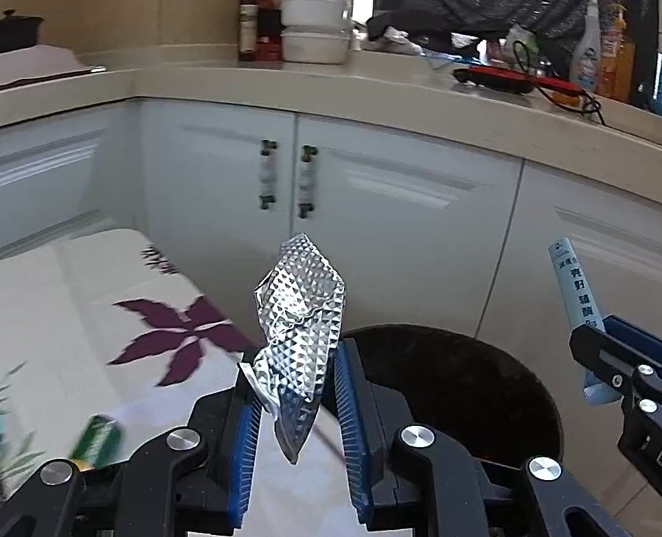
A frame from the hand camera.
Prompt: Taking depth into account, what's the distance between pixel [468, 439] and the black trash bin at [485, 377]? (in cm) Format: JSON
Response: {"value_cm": 8.6}

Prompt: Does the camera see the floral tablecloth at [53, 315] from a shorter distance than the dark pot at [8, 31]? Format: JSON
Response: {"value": true}

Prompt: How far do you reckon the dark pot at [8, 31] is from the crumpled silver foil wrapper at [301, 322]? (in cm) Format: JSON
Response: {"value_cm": 101.9}

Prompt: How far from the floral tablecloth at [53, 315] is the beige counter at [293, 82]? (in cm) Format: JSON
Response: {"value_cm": 45.0}

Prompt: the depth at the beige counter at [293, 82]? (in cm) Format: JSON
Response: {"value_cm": 56.9}

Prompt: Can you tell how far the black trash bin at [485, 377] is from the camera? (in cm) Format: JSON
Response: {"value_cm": 43.9}

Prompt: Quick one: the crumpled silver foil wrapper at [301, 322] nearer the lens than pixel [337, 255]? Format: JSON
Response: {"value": true}

